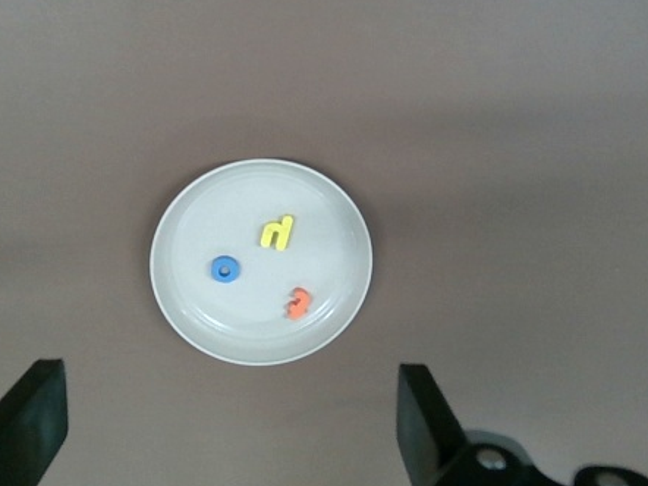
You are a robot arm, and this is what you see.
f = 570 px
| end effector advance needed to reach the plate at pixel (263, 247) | 35.6 centimeters |
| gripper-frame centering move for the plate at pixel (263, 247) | right by 0.3 centimeters, down by 5.3 centimeters |
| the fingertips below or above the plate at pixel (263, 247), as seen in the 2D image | below |
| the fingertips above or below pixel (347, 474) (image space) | above |
